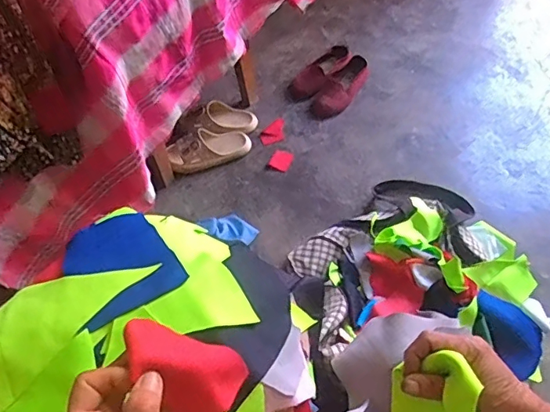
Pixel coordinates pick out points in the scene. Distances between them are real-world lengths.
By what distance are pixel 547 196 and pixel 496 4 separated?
82.9 centimetres

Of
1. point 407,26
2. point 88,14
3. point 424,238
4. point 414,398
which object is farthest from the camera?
point 407,26

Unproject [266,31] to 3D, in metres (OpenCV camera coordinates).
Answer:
(-0.025, -0.539, 1.540)

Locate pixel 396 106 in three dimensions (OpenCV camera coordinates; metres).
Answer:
(0.337, -0.274, 1.376)

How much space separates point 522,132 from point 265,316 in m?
1.059

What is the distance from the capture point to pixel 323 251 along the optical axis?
1.033m

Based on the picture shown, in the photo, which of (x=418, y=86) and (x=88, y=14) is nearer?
(x=88, y=14)

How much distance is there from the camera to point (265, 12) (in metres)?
1.032

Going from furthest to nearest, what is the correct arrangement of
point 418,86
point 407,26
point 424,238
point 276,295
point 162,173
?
point 407,26 → point 418,86 → point 162,173 → point 424,238 → point 276,295

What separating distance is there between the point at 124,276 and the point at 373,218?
0.645m

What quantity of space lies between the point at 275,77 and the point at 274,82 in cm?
2.4

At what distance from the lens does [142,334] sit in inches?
14.02

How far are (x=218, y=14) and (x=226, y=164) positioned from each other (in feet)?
1.382

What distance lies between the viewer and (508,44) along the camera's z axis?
1.515 meters

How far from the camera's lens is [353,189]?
47.29 inches

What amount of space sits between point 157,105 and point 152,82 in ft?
0.176

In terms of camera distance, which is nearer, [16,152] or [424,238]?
[16,152]

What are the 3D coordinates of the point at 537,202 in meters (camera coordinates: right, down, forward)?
(0.611, -0.008, 1.158)

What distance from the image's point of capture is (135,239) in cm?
56.7

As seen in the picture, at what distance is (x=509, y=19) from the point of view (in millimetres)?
1600

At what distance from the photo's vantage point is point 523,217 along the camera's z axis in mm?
1129

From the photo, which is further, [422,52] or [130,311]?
[422,52]

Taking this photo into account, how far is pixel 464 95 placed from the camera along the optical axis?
54.89 inches
